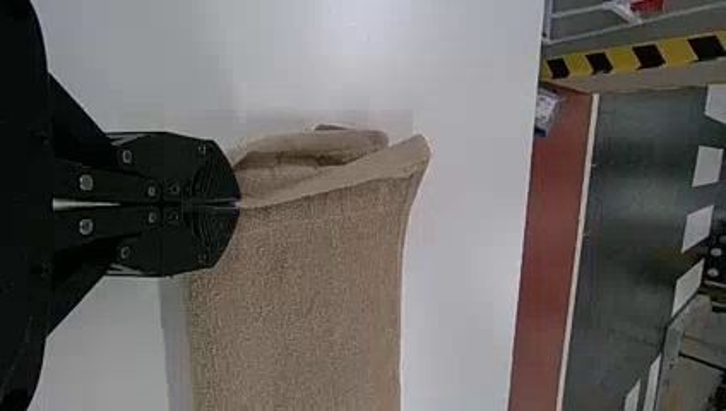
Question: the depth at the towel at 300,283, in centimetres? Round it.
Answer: Estimated at 26 centimeters.

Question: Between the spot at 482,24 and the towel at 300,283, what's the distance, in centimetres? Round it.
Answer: roughly 29 centimeters

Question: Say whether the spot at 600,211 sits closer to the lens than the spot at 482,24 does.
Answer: no

